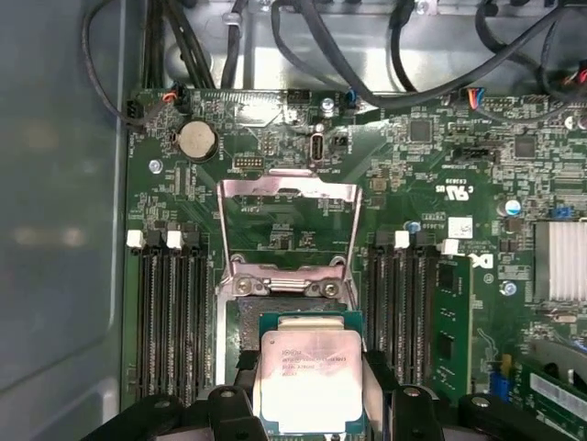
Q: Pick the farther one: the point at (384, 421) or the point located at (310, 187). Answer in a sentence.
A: The point located at (310, 187) is the farther one.
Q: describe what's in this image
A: A gripper holds a CPU over a green motherboard in a metal chassis, with memory slots on both sides of the open socket frame and black cables along the top.
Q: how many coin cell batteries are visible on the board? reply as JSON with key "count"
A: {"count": 1}
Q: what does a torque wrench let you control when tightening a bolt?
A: the tightening torque applied
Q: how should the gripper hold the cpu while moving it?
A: Hold it gently by its edges, keep it level, and don't touch the contacts underneath.
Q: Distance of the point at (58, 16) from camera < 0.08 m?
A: nope
